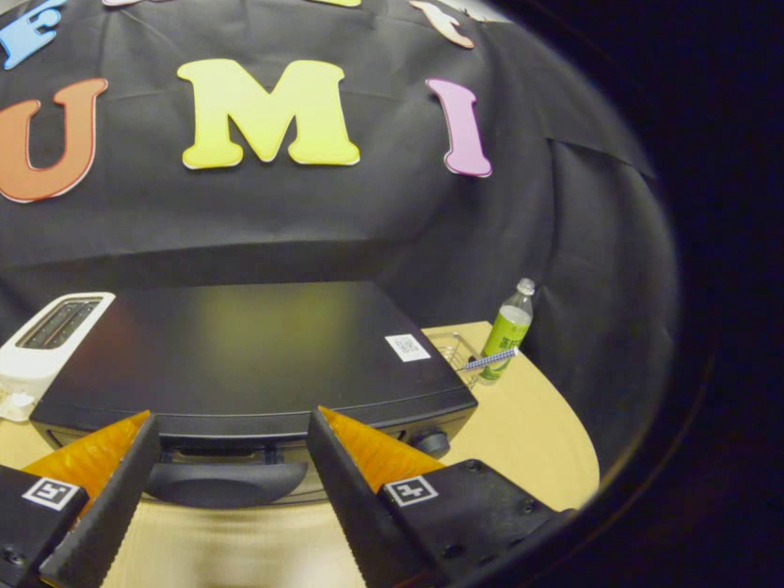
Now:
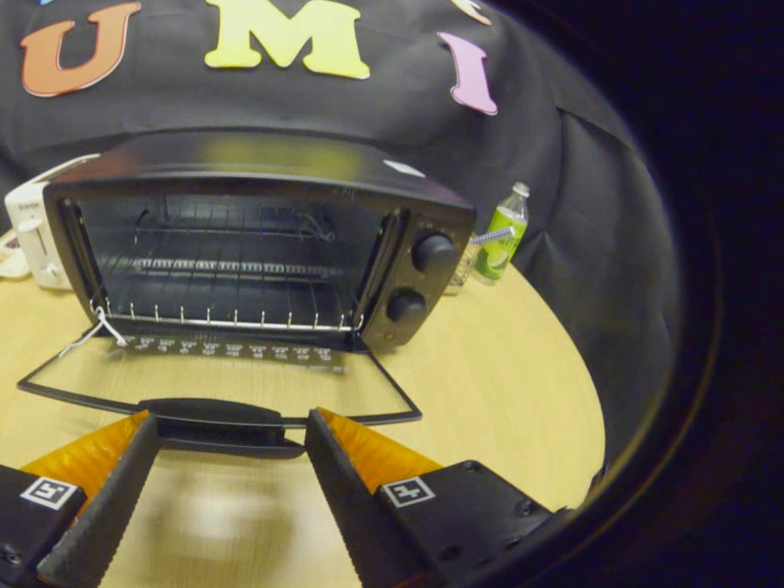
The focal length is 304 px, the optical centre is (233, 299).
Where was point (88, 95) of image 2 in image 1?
[65, 203]
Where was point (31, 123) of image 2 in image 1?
[10, 234]
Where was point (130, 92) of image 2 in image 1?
[107, 202]
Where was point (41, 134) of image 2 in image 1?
[22, 248]
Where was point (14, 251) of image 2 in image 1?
[12, 389]
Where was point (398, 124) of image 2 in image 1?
[393, 216]
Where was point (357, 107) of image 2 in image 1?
[349, 202]
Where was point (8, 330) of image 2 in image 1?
hidden
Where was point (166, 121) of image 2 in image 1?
[148, 240]
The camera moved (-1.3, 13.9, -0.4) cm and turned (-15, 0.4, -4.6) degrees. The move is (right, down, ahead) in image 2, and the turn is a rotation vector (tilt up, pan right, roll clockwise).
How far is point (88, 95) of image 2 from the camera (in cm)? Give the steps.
Same point in image 1: (65, 203)
Lens distortion: too large to triangulate
Depth ≈ 45.7 cm
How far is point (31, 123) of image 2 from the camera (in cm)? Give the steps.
Same point in image 1: (10, 234)
Lens distortion: too large to triangulate
Depth ≈ 47.5 cm
